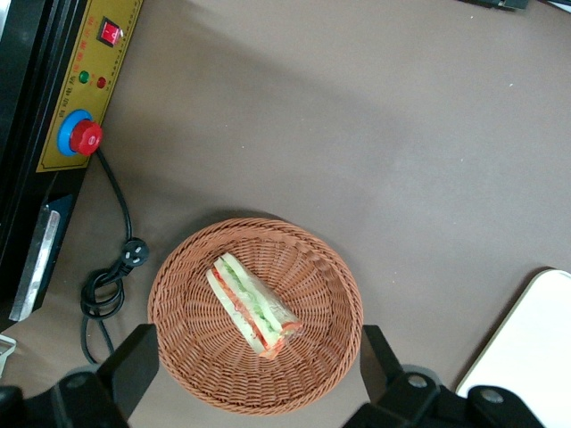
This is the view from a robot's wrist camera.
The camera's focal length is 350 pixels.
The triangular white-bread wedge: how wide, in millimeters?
58 mm

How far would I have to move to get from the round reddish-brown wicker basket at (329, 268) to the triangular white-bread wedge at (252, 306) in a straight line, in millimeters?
116 mm

